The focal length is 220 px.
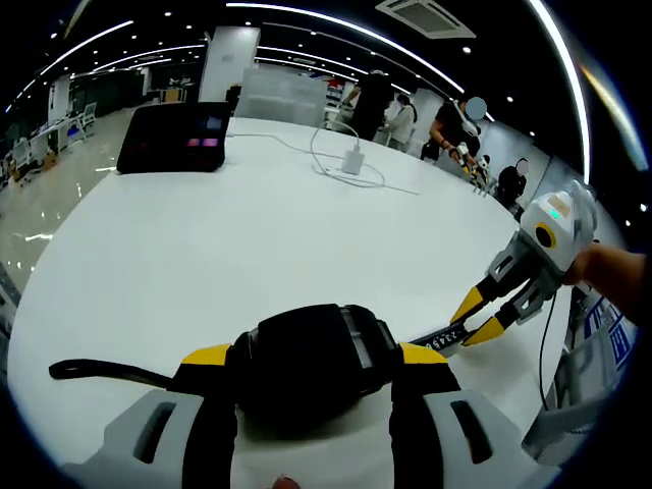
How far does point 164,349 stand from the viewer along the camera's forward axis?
12.2 centimetres

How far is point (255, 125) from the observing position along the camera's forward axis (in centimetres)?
70.4

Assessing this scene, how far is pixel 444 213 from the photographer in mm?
513

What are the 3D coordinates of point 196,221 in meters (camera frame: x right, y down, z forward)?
(-0.157, -0.033, 0.241)

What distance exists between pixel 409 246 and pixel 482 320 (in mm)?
170

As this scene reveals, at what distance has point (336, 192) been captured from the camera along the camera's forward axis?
1.313ft

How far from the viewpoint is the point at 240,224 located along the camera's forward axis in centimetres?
25.8

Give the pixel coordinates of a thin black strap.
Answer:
(102, 369)

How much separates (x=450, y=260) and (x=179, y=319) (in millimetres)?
398

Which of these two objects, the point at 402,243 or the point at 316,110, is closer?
the point at 402,243

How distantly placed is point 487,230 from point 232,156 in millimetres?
787

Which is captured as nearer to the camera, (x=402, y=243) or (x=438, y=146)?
(x=402, y=243)

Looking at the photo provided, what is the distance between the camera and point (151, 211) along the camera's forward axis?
0.758 ft

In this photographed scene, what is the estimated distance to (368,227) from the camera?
0.331m

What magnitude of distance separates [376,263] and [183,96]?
18.583ft

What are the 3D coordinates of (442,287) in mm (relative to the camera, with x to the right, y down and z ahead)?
(175, 58, 268)

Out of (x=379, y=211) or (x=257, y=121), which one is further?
(x=257, y=121)

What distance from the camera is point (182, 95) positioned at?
3.314 m
